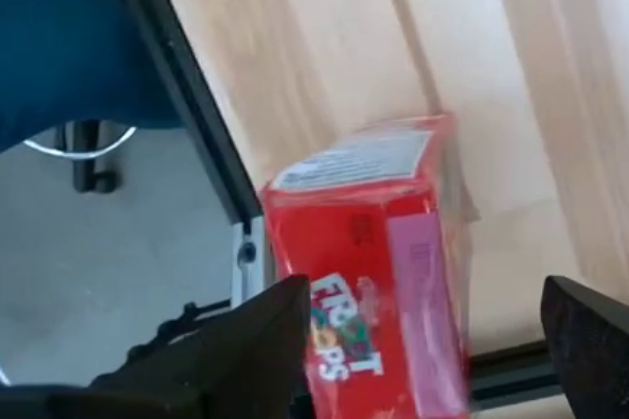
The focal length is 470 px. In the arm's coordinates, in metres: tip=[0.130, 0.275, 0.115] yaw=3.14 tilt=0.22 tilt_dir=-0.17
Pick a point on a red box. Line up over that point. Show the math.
Red box: at (368, 321)
Going straight down, the gripper lands at: (428, 293)
Gap right in the image: about -0.014 m
Gap up in the image: about -0.009 m
Image right, in the arm's axes = (cos(yaw), sin(yaw)) = (cos(3.14), sin(3.14)) = (-1.000, 0.002)
Image up, in the arm's axes = (-sin(yaw), cos(yaw)) = (-0.002, -1.000)
Move = gap right * image right + gap up * image up = -0.014 * (-1.000, 0.002) + (-0.009) * (-0.002, -1.000) = (0.014, 0.009) m
Goal = tip + move = (0.130, 0.275) + (0.014, 0.009) = (0.144, 0.284) m
Distance to move = sqrt(0.014^2 + 0.009^2) = 0.017 m
Lined up already (within 0.02 m)? 0.017 < 0.02, so yes
